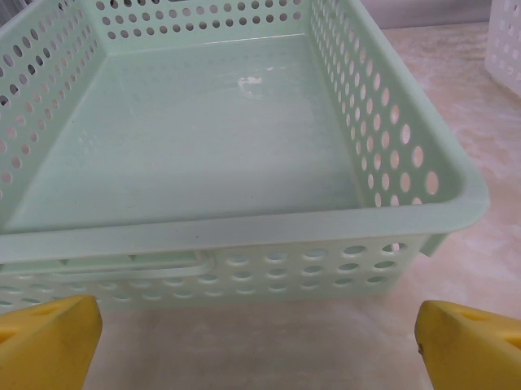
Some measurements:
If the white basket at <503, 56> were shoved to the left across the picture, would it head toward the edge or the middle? the middle
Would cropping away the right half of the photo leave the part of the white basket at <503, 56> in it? no
